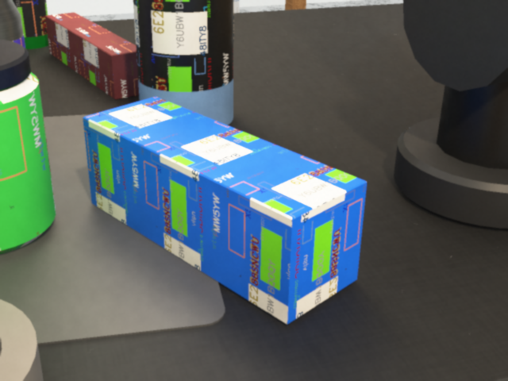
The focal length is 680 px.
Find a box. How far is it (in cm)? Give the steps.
Position in the image: (94, 53)
Edges: (79, 73), (109, 31)
Size in pixels = sqrt((109 - 79)**2 + (73 - 31)**2) = 52 px
True size ~ 5.8 cm
Distance = focal length * true size / size in pixels = 680 * 5.8 / 52 = 75.8 cm
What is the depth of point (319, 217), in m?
0.362
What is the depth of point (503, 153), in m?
0.476
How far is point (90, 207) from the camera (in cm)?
49.1
